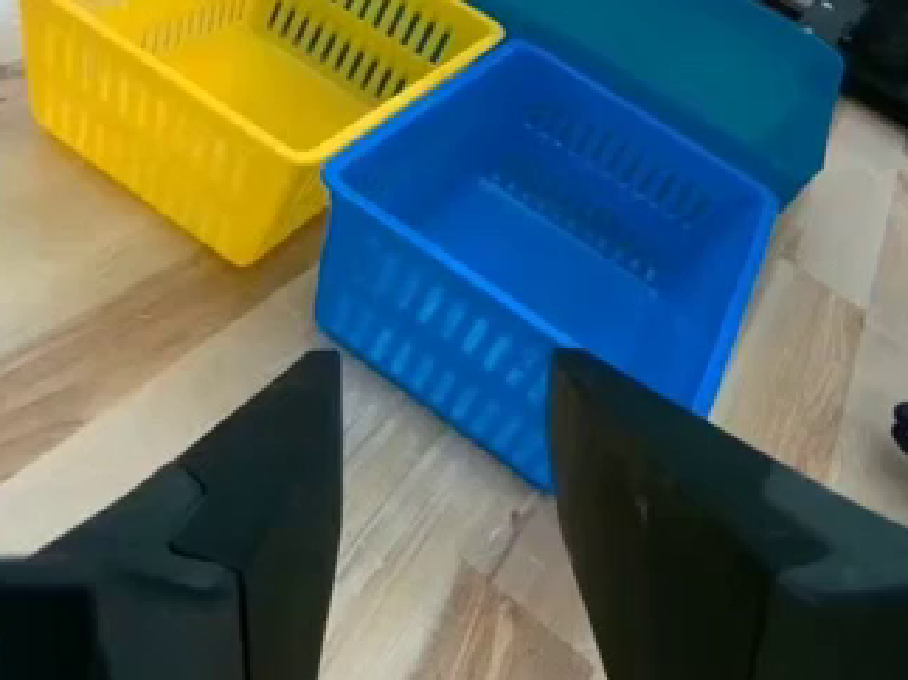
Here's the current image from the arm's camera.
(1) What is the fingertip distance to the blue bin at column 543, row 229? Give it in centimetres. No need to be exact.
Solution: 25
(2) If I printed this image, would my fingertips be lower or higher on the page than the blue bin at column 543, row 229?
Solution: lower
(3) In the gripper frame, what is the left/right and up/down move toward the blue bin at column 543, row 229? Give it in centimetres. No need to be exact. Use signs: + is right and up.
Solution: [6, -6]
